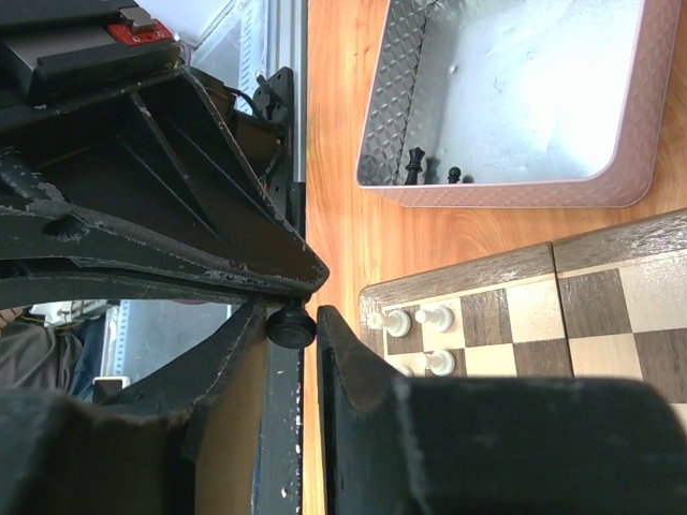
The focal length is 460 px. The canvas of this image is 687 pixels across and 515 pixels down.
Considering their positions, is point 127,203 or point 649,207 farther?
point 649,207

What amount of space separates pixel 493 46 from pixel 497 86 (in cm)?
3.2

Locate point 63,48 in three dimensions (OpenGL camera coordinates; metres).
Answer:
(-0.067, 0.050, -0.104)

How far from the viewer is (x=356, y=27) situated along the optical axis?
0.449 metres

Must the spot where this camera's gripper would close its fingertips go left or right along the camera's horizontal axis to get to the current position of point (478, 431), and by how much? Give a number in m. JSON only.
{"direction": "right", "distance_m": 0.027}

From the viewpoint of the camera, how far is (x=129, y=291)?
4.96 inches

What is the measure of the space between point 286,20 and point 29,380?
3.286 ft

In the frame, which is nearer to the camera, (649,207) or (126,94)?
(126,94)

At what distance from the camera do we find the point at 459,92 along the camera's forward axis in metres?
0.342

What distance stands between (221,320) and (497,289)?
35.3cm

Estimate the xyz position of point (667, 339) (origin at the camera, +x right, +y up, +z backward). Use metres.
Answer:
(0.140, -0.036, -0.209)

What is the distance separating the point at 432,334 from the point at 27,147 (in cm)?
24.4

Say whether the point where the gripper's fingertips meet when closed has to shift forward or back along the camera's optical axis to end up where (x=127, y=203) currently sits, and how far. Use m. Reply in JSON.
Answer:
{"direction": "back", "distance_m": 0.029}

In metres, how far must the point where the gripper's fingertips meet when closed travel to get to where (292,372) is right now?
0.293

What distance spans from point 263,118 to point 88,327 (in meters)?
0.803

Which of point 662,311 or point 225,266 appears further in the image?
point 662,311

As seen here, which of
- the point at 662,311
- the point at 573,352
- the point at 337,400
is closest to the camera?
the point at 337,400

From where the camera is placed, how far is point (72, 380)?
106.6cm

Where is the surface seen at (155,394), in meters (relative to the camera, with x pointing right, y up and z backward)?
(-0.029, -0.021, -0.069)

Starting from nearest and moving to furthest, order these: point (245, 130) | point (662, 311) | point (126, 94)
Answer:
point (126, 94) → point (662, 311) → point (245, 130)

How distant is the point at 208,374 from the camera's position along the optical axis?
83mm

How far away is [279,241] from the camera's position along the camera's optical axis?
0.146m

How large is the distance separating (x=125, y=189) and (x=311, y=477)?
0.335 m

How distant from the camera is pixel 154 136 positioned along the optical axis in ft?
0.405

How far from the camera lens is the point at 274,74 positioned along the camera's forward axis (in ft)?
1.804

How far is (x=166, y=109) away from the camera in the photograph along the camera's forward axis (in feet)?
0.454

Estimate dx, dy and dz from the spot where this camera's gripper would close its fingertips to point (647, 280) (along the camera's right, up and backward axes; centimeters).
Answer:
(15.5, 0.7, -7.0)
